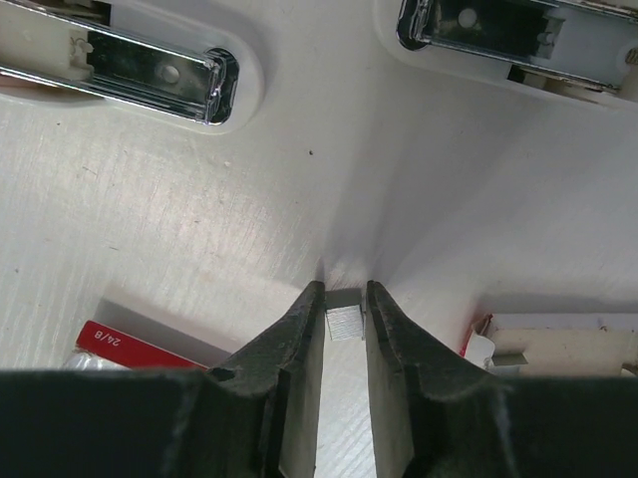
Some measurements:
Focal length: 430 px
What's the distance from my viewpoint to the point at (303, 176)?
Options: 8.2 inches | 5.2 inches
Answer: 5.2 inches
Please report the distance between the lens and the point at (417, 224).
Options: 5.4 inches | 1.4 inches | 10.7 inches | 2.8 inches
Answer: 5.4 inches
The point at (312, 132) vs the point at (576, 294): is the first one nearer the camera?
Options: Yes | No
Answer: Yes
